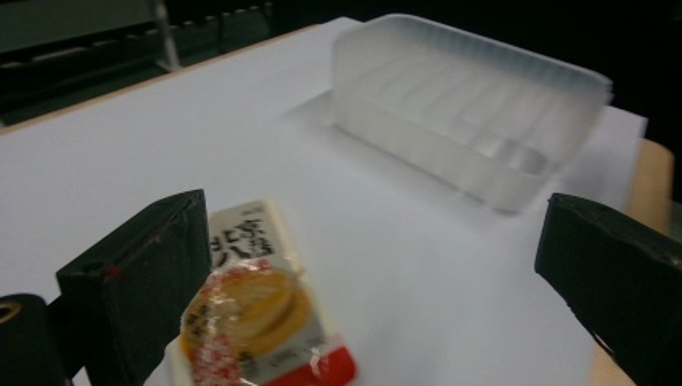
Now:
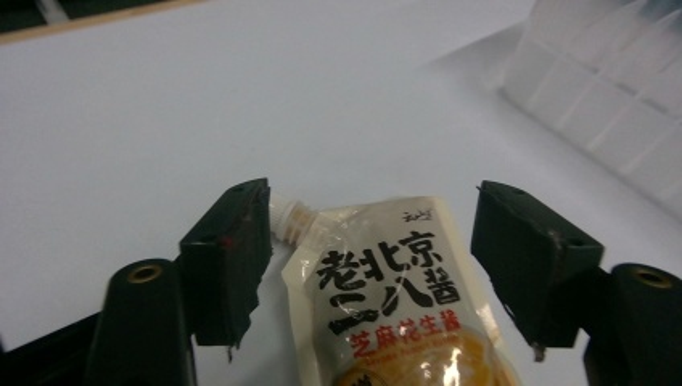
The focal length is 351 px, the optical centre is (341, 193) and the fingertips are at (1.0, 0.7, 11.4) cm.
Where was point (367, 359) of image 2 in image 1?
[205, 293]
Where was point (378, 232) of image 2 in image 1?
[223, 224]
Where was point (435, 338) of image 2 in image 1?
[250, 275]
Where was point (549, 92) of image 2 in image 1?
[358, 121]
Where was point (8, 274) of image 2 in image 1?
out of view
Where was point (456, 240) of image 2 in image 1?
[278, 220]
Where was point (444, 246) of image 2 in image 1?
[269, 225]
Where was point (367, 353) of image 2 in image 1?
[206, 290]
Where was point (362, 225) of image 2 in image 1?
[214, 223]
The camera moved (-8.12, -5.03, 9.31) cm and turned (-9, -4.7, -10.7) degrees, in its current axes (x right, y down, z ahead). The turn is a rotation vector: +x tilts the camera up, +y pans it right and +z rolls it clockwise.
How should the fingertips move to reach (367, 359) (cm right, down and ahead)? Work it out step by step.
Match in image 1: (205, 293)
Lens distortion: small
Without the rotation = (205, 293) rotated by (9, 4.7, 10.7) degrees = (230, 211)
Parallax in y = 211 − 359 = -148 px
Pixels from centre = 211 − 193 = 18 px
Depth = (focal length × move down − pixels from centre × move ahead) ÷ parallax = (351 × (-5.03) − 18 × 9.31) ÷ (-148) = (-1765.53 − 167.58) ÷ (-148) = -1933.11 ÷ (-148) = 13.1 cm
Right of the camera = (x − centre x) × depth ÷ focal length = (367 − 341) × 13.1 ÷ 351 = 1.0 cm
Down from the camera = (y − centre y) × depth ÷ focal length = (359 − 193) × 13.1 ÷ 351 = 6.2 cm
Offset = (right, down, depth) − fingertips = (1.0, 6.2, 13.1) − (1.0, 0.7, 11.4) = (0.0, 5.5, 1.7) cm
Would the fingertips close on that exact spot? no
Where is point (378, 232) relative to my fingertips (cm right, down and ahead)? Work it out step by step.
Match in image 1: (223, 224)
Lens distortion: small
Without the rotation = (223, 224) rotated by (9, 4.7, 10.7) degrees = (255, 150)
Parallax in x = 255 − 378 = -123 px
Pixels from centre = 255 − 341 = -86 px
Depth = (focal length × move right − pixels from centre × move ahead) ÷ parallax = (351 × (-8.12) − (-86) × 9.31) ÷ (-123) = (-2850.12 − (-800.66)) ÷ (-123) = -2049.46 ÷ (-123) = 16.7 cm
Right of the camera = (x − centre x) × depth ÷ focal length = (378 − 341) × 16.7 ÷ 351 = 1.8 cm
Down from the camera = (y − centre y) × depth ÷ focal length = (232 − 193) × 16.7 ÷ 351 = 1.9 cm
Offset = (right, down, depth) − fingertips = (1.8, 1.9, 16.7) − (1.0, 0.7, 11.4) = (0.8, 1.2, 5.3) cm
Would the fingertips close on that exact spot? no
